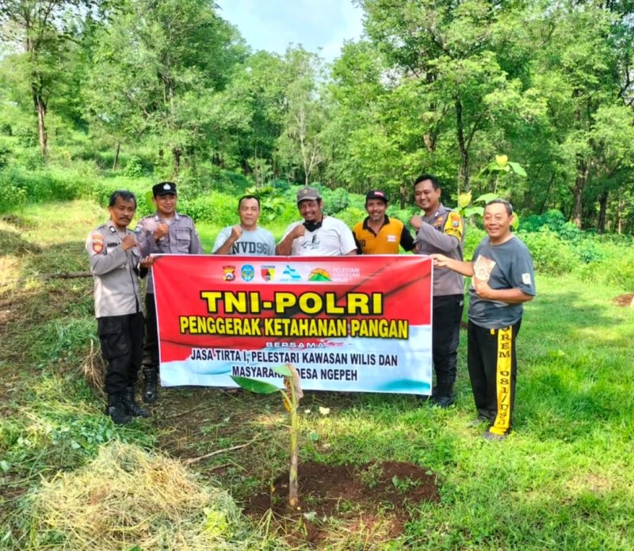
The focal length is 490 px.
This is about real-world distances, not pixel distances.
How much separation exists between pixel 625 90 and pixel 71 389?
80.8ft

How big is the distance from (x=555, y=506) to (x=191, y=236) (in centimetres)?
334

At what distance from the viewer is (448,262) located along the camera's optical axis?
351 cm

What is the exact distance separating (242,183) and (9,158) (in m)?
16.5

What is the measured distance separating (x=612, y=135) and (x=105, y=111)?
20.3 m

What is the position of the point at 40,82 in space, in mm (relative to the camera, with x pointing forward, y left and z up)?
(24688, 13988, 9774)

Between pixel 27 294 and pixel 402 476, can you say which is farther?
pixel 27 294

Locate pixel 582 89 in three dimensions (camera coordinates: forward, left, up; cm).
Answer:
(2002, -1089, 763)

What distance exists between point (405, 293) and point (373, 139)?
54.9 feet

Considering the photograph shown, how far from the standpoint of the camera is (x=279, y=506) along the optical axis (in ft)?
8.97

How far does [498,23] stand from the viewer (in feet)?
49.0

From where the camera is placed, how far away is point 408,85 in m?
17.1

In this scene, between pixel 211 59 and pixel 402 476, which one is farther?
pixel 211 59

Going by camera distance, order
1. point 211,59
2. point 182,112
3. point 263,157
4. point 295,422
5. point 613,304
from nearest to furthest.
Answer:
point 295,422 → point 613,304 → point 182,112 → point 211,59 → point 263,157

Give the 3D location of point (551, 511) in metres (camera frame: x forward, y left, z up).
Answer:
(2.70, -1.30, -1.31)

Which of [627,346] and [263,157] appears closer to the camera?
[627,346]

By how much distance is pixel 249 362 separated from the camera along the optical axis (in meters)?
4.08

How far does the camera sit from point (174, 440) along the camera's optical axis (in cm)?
356

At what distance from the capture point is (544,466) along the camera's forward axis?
310 cm

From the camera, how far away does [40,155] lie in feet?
78.2

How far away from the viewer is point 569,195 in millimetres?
30969

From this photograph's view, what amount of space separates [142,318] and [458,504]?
106 inches

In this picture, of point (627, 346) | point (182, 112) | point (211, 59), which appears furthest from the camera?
point (211, 59)
